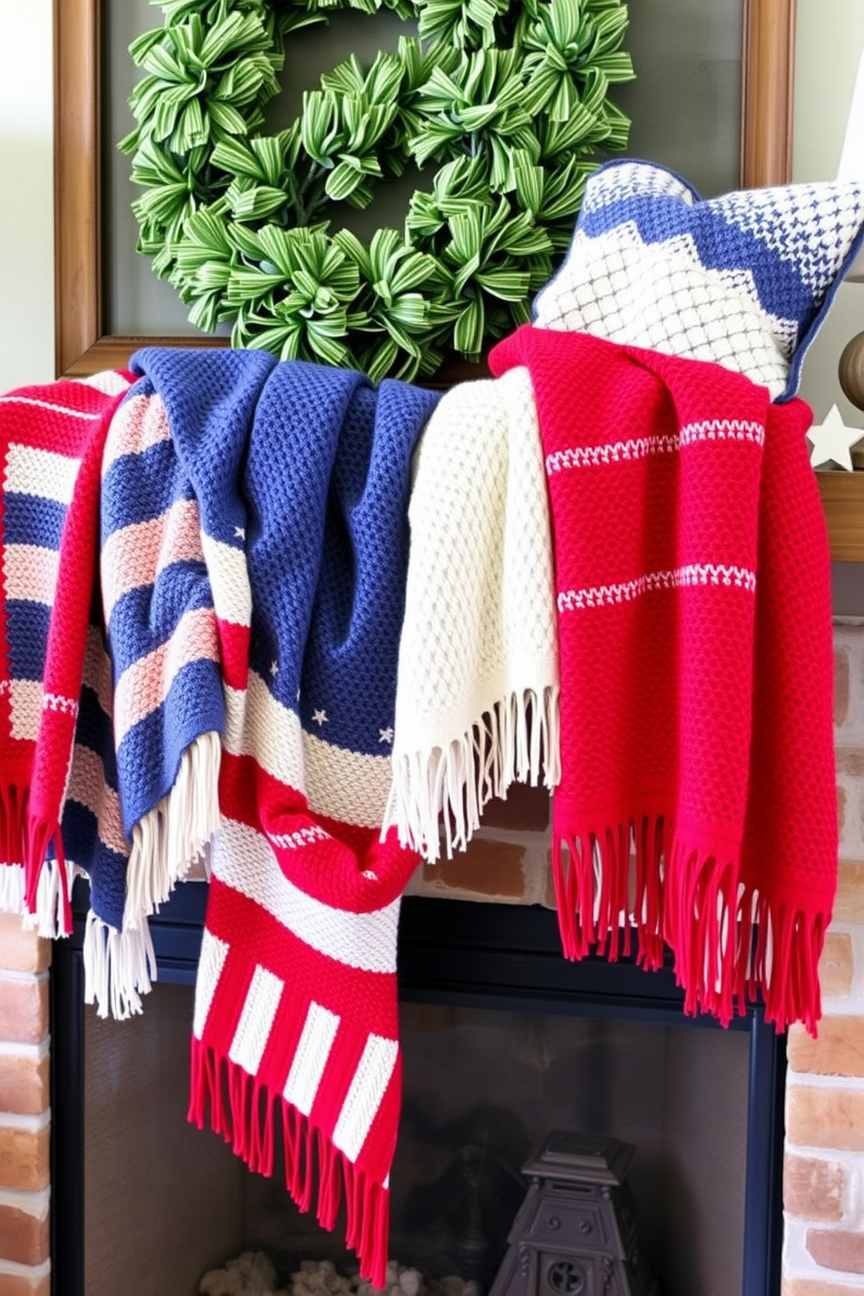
Looking through the camera, the cream knitted throw is about 2.1 m away.
Of the spot at pixel (854, 1030) and the red knitted throw blanket seen at (688, 673), the lower depth value goes to the red knitted throw blanket seen at (688, 673).
The camera is separated from the spot at pixel (605, 736) by 2.1 m.
The camera sees the spot at pixel (269, 448) at a depth of 2.1 m.
The camera is separated from the spot at pixel (537, 10) by 2.5 m.
